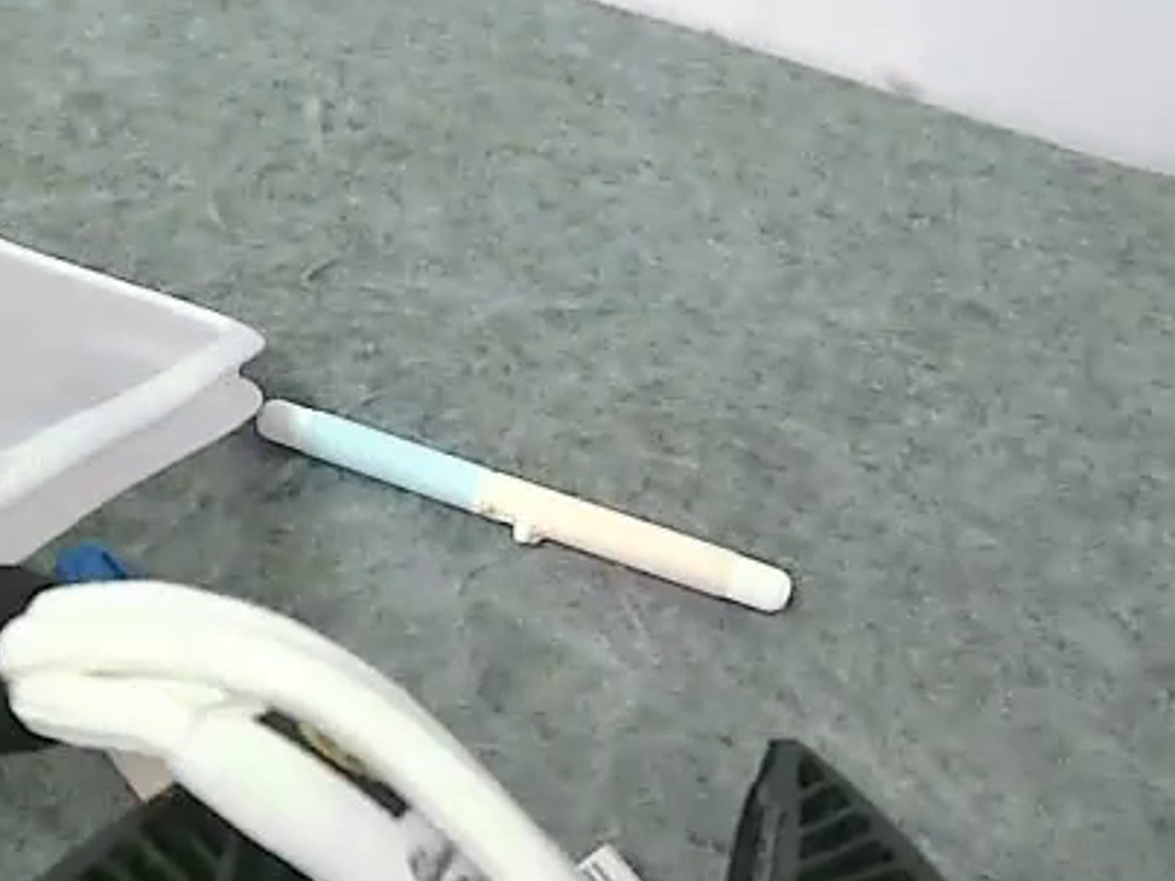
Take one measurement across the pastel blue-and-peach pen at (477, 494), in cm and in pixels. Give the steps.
Real size ≈ 15.0 cm
Endpoints: (257, 420), (787, 600)
Size in pixels = √((787 - 257)² + (600 - 420)²) = 560 px
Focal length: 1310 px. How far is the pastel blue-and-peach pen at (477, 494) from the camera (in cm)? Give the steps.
Distance = focal length · real size / size in pixels = 1310 · 15.0 / 560 = 35.1 cm
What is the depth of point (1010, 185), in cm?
46.0
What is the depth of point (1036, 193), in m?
0.457
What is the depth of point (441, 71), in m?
0.481
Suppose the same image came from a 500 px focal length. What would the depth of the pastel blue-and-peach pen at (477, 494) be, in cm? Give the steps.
Distance = focal length · real size / size in pixels = 500 · 15.0 / 560 = 13.4 cm
